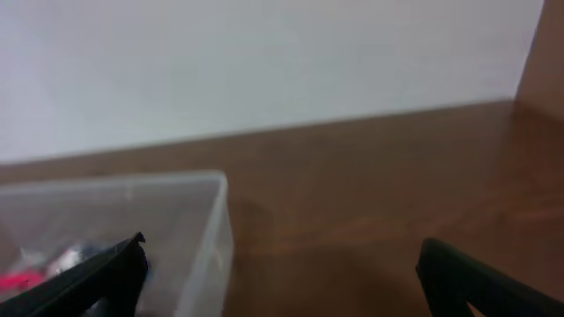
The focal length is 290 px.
You're trying to reach the container at (57, 214). Move left or right?
Answer: Left.
How far is it, along the gripper's heading, from the fingertips to the container at (57, 214)?
Answer: 20.3 cm.
